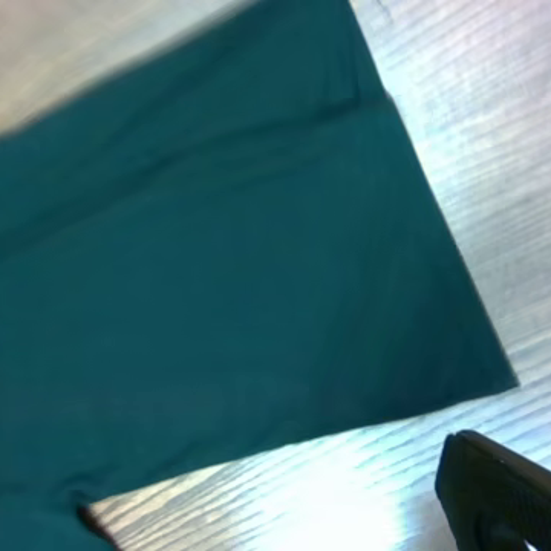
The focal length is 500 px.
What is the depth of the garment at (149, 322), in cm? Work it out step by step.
Real size ≈ 34.8 cm
Edges: (56, 111), (212, 462)
Size in pixels = √((212 - 56)² + (462 - 111)²) = 384 px
Distance from the camera = focal length · real size / size in pixels = 500 · 34.8 / 384 = 45.3 cm
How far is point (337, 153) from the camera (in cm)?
38.7
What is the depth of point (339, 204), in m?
0.389
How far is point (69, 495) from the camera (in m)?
0.479
